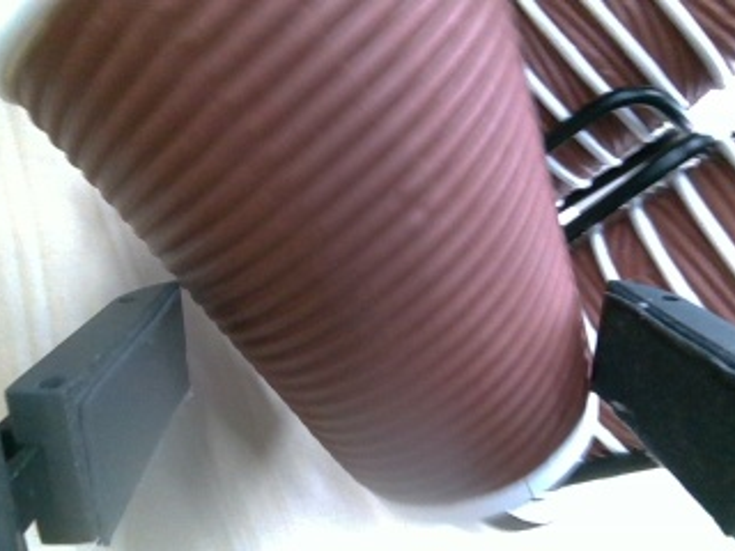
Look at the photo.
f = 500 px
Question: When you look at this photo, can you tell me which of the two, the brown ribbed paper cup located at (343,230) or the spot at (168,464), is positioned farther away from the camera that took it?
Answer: spot at (168,464)

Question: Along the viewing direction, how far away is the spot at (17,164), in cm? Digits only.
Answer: 14.2

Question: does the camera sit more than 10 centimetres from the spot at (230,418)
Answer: yes

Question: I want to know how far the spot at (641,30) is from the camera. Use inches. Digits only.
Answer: 6.3

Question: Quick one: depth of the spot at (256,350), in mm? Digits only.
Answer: 94

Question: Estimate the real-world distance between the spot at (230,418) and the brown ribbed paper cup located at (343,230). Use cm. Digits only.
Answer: 9.4

